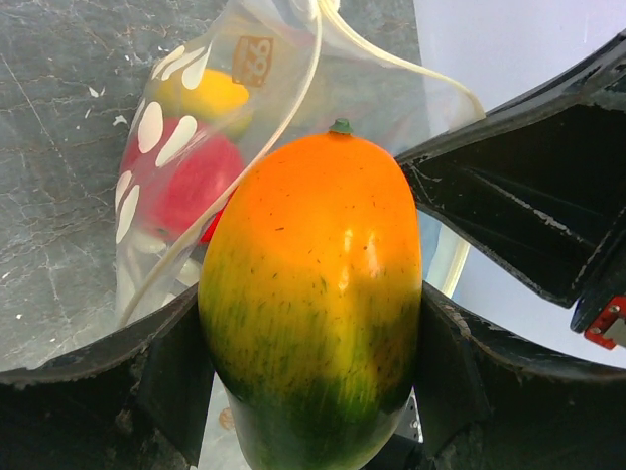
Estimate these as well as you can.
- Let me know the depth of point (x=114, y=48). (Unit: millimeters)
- That's 304 millimeters.
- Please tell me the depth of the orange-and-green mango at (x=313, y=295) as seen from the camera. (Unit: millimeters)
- Approximately 88 millimeters.
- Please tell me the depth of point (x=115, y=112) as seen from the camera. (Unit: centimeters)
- Roughly 30.2 centimeters from the viewpoint.
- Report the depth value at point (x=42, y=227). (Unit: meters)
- That's 0.264 meters.
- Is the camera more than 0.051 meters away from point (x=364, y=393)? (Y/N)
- Y
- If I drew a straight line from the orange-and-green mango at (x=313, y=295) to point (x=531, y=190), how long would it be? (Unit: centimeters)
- roughly 7.8 centimeters
